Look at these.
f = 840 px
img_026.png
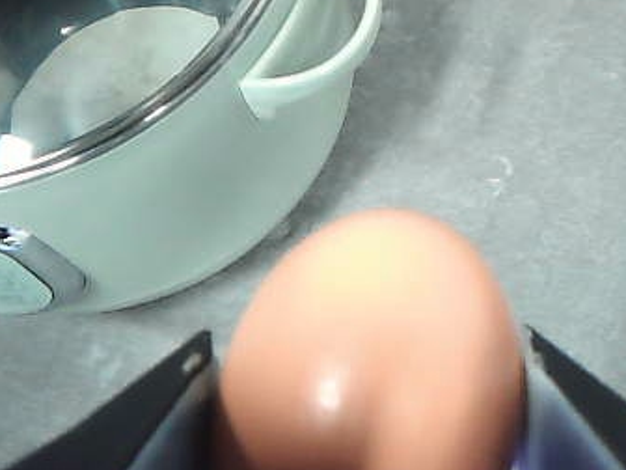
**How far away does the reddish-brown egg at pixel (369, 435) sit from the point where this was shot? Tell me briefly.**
Roughly 10.0 centimeters.

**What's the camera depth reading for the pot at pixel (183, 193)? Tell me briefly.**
32.3 centimeters or so.

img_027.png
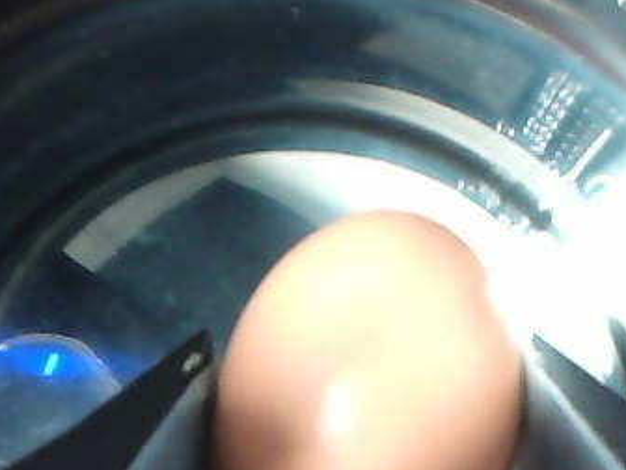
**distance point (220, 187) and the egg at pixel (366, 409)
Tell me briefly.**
Best guess: 10.1 centimeters.

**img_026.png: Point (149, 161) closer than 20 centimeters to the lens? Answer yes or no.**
no

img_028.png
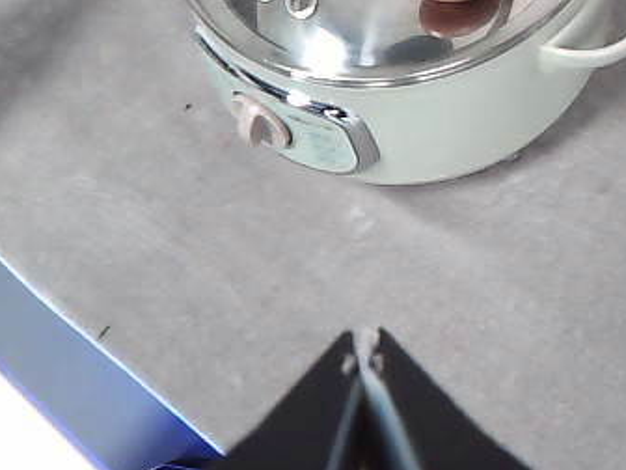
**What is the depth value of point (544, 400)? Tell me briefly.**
45.8 centimeters or so.

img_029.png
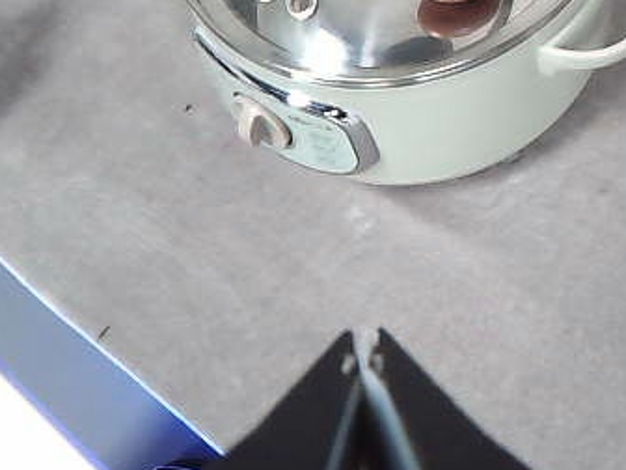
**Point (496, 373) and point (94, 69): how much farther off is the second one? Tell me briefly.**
Point (94, 69) is 13.1 centimeters farther back.

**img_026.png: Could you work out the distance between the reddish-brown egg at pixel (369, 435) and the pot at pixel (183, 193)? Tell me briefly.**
They're about 23.4 centimeters apart.

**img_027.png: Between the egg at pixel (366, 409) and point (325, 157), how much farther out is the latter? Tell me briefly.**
About 9.2 centimeters.

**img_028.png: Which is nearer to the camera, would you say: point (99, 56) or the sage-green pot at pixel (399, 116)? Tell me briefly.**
The sage-green pot at pixel (399, 116).

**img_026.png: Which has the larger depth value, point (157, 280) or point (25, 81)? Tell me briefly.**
The more distant is point (25, 81).

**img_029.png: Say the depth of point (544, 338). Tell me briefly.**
Close to 46.9 centimeters.

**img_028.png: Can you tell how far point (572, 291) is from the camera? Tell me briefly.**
Around 47.4 centimeters.

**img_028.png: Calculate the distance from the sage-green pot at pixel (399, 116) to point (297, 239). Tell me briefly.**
The distance is about 13.5 centimeters.

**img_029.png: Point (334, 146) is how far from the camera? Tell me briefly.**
About 44.6 centimeters.

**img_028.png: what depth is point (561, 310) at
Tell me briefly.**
Somewhere near 47.2 centimeters.

